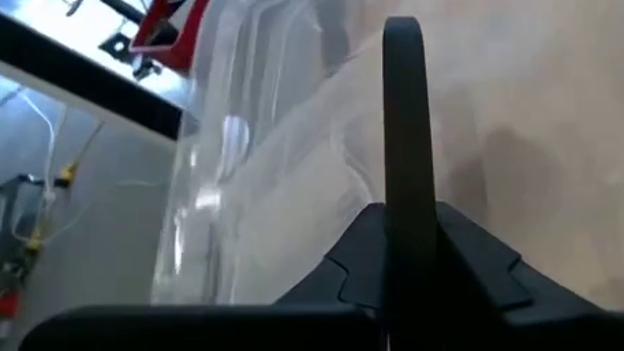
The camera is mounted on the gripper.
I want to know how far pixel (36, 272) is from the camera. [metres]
2.488 metres

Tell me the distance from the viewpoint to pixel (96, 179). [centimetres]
250.0 centimetres

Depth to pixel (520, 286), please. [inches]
2.5 inches

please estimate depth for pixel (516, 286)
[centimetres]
6.3 centimetres

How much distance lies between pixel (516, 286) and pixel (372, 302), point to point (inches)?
0.9 inches

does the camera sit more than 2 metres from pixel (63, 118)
yes

